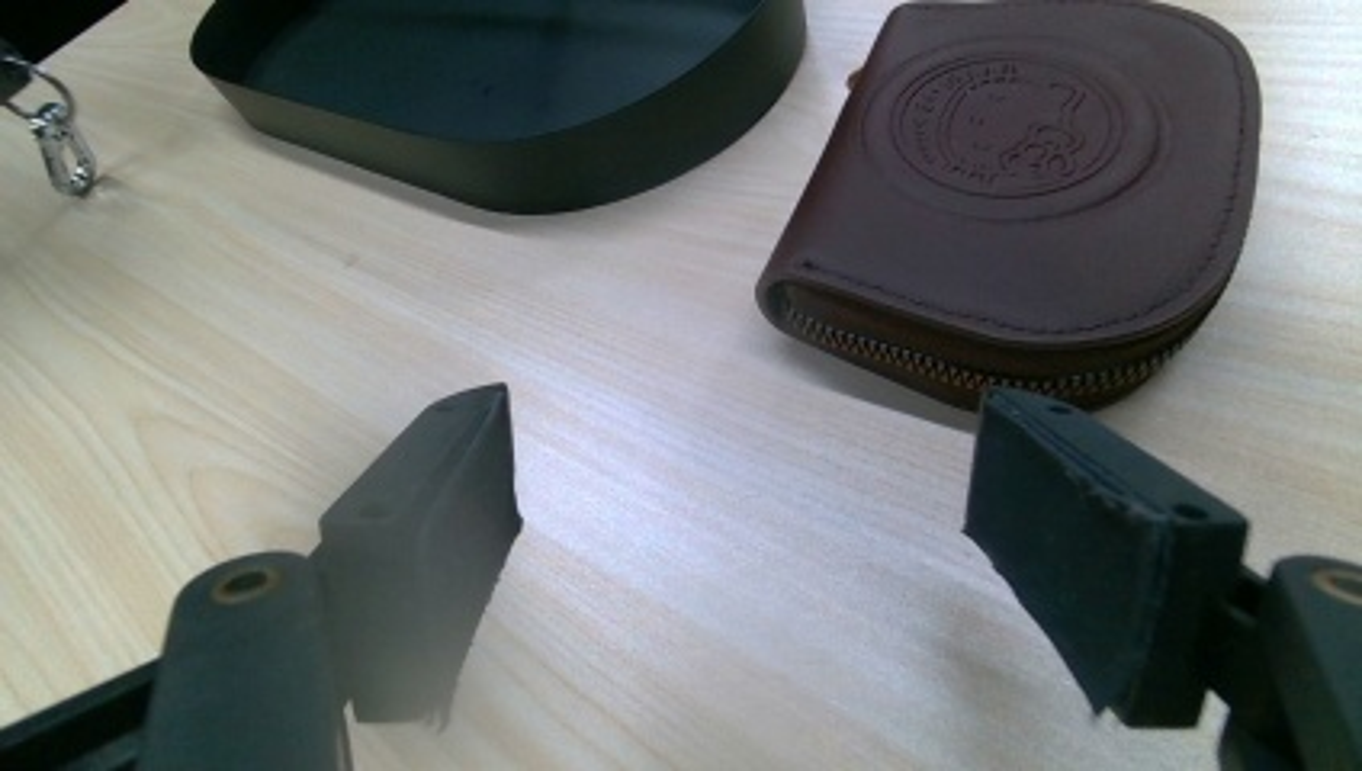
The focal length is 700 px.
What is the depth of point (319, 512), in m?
0.179
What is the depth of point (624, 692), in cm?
13.7
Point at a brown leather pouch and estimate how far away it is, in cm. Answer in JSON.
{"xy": [1010, 245], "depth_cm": 13.8}
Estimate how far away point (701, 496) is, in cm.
15.6
